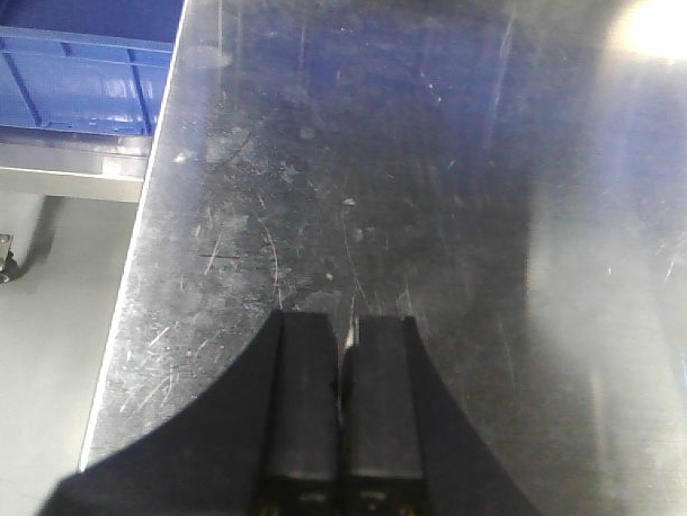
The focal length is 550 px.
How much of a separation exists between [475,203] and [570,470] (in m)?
0.125

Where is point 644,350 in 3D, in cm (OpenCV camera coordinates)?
(13.5, 4.1, 25.8)

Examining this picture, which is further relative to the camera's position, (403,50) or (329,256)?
(403,50)

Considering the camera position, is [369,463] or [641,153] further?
[641,153]

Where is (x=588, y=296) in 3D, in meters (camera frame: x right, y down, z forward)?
(0.114, 0.018, 0.266)

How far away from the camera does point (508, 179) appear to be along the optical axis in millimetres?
291

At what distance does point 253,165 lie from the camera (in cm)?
27.6

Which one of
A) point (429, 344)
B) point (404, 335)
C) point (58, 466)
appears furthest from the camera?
point (58, 466)

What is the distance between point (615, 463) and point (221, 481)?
21.8 centimetres

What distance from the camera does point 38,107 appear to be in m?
0.659

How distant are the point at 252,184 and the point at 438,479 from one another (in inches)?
8.53

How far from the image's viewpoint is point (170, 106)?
0.284 metres

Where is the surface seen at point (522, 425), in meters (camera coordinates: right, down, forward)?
(0.073, 0.068, 0.236)

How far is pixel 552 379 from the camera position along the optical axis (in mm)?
246

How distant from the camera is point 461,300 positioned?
257mm

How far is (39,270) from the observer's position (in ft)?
3.489

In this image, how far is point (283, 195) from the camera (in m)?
0.270

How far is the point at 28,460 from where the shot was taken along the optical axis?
36.69 inches

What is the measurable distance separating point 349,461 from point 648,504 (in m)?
0.205

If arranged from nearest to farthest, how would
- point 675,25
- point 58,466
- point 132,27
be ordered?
point 675,25 < point 132,27 < point 58,466

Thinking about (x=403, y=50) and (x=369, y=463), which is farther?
(x=403, y=50)

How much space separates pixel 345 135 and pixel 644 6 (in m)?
0.240

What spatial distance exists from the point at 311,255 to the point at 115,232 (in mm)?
965
